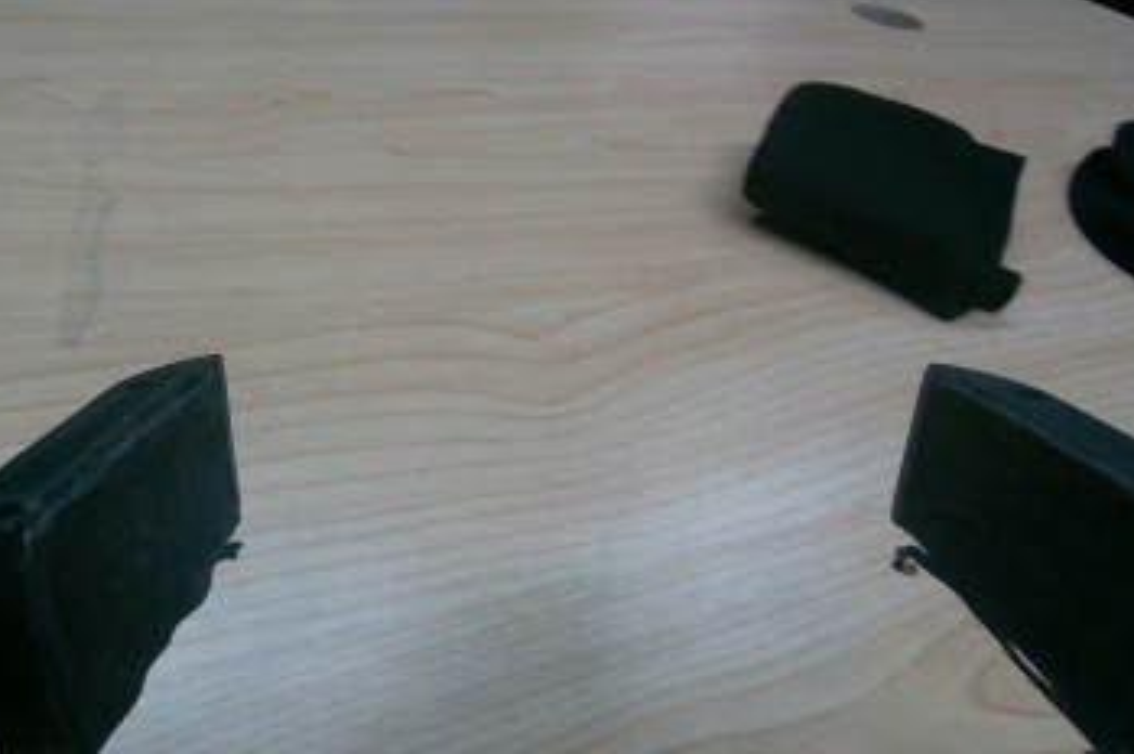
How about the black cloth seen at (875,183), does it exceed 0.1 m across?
No.

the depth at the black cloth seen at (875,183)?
It's about 23.6 cm away.

